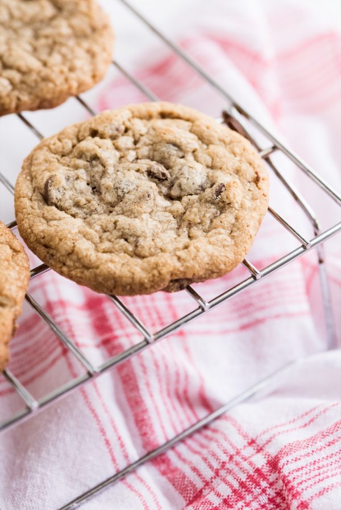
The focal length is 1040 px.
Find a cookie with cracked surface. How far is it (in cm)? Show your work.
Position in the image: (142, 199)
Edges: (16, 208), (267, 189)
Apparent size = √((267 - 16)² + (208 - 189)²) = 252 px
Actual size ≈ 8.4 cm
Depth = focal length · actual size / apparent size = 1040 · 8.4 / 252 = 34.7 cm
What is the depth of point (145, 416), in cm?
38.4
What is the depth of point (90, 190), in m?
0.352
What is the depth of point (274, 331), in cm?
41.2
